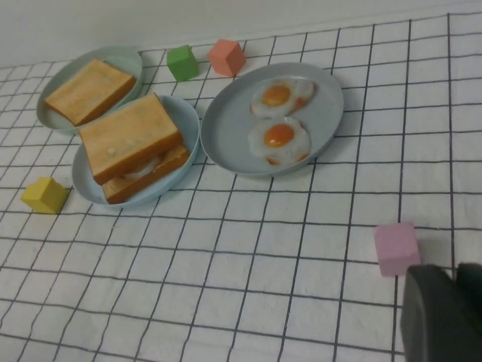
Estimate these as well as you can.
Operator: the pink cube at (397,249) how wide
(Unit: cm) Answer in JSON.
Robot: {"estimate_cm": 3.5}
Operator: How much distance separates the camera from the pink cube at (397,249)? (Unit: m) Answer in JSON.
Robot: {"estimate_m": 0.392}
